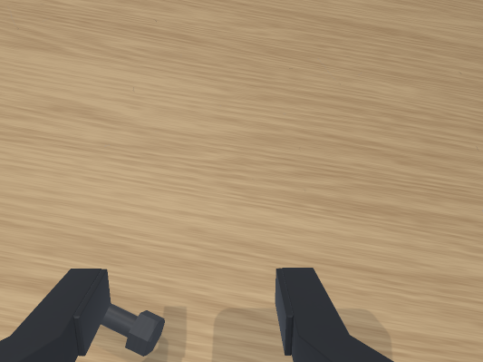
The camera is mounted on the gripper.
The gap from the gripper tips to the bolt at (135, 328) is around 116 mm.
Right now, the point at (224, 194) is 175 mm from the gripper tips.
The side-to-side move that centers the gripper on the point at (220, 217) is 4 mm right.
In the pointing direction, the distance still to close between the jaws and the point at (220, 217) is 159 mm.
